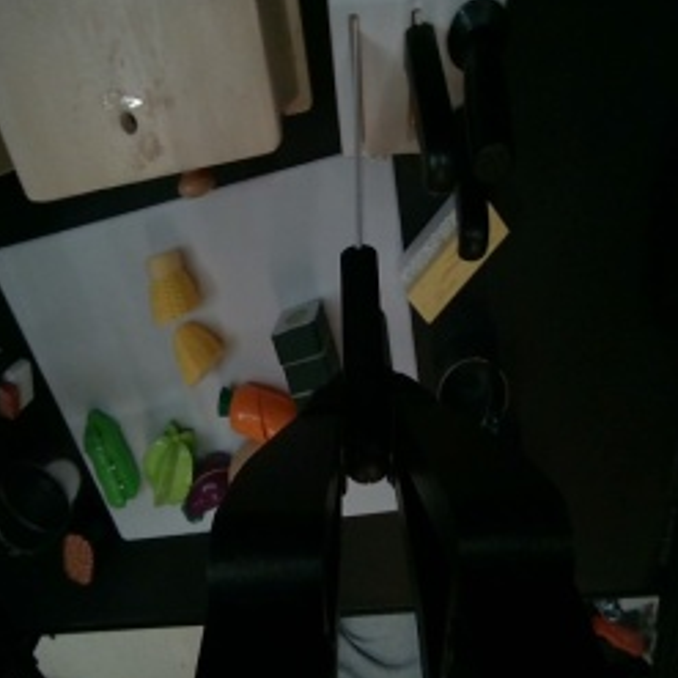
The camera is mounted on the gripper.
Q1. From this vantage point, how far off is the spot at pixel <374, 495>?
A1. Approximately 43.9 cm.

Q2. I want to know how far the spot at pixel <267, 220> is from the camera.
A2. It's 34.2 cm away.

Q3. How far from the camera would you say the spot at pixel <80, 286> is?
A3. 38.4 cm, roughly.

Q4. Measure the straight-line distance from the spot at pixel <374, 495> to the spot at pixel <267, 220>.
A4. About 23.2 cm, straight-line.

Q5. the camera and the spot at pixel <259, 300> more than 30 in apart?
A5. nope

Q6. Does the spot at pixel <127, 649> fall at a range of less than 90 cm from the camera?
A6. nope

